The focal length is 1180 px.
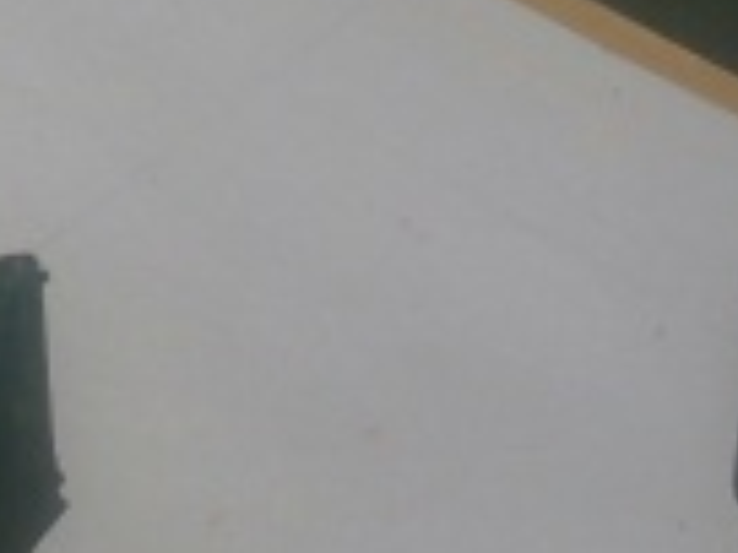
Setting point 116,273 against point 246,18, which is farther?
point 246,18

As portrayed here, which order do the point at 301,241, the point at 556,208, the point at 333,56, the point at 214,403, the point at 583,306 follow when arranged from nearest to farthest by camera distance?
the point at 214,403 → the point at 301,241 → the point at 583,306 → the point at 556,208 → the point at 333,56

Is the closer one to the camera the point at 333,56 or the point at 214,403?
the point at 214,403

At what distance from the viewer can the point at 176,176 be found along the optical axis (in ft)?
0.984

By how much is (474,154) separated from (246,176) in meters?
0.083

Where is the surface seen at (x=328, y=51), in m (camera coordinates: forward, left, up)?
(0.382, 0.014, 0.072)

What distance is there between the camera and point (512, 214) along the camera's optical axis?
346mm

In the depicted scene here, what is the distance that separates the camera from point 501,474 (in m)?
0.259

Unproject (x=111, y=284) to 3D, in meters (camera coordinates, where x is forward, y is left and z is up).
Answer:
(0.260, 0.058, -0.002)

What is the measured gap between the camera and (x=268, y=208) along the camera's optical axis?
0.303 metres

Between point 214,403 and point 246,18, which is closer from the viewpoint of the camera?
point 214,403

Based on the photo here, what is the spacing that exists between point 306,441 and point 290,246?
0.214 ft

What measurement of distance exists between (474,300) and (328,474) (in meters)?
0.082

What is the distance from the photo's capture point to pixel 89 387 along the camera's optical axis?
0.234m

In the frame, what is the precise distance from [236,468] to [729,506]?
4.79 inches

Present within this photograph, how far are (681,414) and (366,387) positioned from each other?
0.087 metres

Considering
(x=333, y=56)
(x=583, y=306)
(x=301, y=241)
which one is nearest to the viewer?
(x=301, y=241)

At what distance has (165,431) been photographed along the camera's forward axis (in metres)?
0.232

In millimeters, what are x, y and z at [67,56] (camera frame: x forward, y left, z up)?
(325, 84, 61)

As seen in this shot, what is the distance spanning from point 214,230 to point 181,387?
0.057m

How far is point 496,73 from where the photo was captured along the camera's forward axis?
0.412 meters

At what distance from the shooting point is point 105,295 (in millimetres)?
256

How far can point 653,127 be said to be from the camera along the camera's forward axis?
0.424 meters
